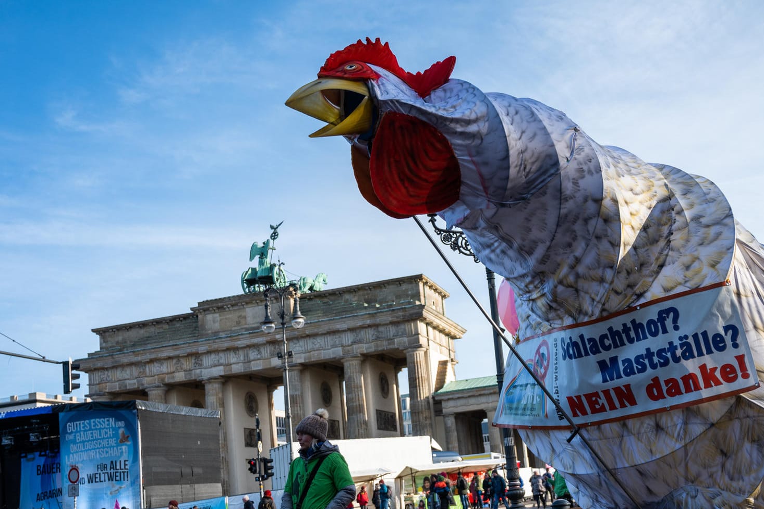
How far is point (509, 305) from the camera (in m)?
6.04
